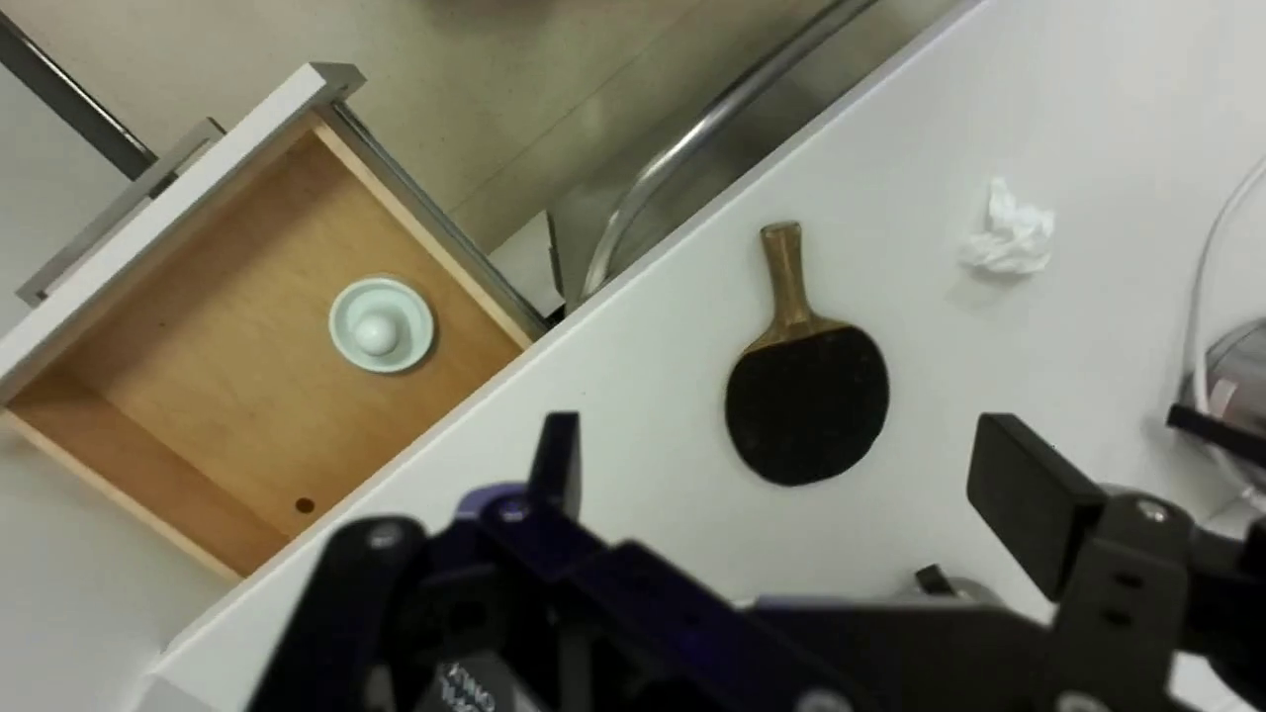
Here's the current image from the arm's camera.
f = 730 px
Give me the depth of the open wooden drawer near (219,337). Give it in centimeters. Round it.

72 cm

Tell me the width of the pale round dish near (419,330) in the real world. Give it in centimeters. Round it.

10 cm

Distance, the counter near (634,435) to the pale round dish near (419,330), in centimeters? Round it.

26 cm

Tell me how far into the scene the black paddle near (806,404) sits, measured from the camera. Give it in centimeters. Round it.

65 cm

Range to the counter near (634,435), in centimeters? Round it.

67 cm

